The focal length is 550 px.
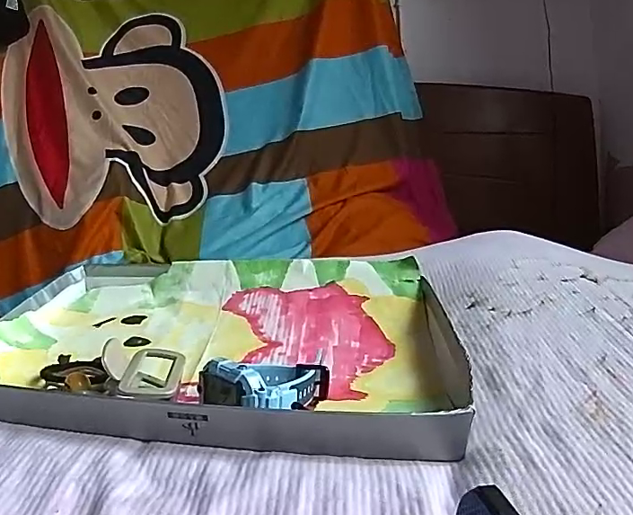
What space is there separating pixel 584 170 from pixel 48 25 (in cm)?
175.8

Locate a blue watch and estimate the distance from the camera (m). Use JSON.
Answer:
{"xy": [259, 384], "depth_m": 0.306}

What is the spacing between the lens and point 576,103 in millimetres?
1690

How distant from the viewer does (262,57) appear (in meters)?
1.608

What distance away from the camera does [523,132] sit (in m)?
1.703

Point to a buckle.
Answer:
(152,372)

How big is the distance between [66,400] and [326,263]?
0.968 ft

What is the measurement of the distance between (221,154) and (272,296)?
1118 mm

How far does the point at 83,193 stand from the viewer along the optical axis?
1.345 meters

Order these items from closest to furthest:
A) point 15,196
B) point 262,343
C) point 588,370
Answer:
point 588,370
point 262,343
point 15,196

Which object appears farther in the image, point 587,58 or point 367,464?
point 587,58

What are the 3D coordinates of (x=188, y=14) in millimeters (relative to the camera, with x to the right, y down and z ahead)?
(-375, -785, 1612)

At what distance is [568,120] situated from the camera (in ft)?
5.557

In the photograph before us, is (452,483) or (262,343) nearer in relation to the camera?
(452,483)

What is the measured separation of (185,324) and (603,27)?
1820 millimetres

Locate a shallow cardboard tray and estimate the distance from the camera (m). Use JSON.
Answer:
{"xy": [215, 433], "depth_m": 0.299}

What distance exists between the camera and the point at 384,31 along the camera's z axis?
64.27 inches

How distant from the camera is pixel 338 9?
1598 mm

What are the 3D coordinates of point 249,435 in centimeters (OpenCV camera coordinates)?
(-3.7, 10.0, 29.9)

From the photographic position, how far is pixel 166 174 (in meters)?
1.514
